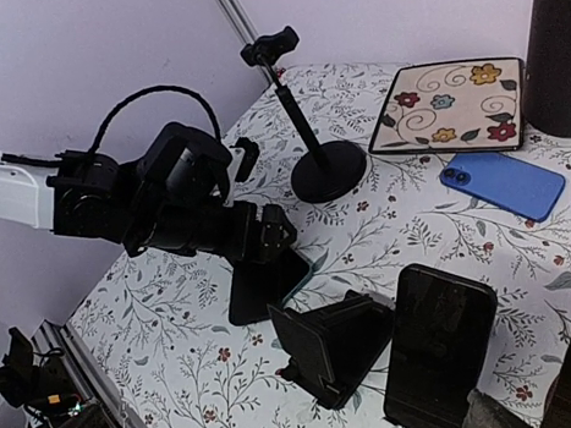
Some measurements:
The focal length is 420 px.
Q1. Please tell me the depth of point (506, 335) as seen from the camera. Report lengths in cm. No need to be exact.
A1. The depth is 33 centimetres.

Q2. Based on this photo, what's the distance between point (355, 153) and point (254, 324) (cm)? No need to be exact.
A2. Roughly 27 centimetres.

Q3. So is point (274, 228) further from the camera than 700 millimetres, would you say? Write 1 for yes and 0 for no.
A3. 0

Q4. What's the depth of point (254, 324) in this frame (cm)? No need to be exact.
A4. The camera is 48 centimetres from point (254, 324).

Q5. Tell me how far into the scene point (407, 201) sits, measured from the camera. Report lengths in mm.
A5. Its depth is about 492 millimetres.

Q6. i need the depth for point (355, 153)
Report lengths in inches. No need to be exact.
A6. About 23 inches.

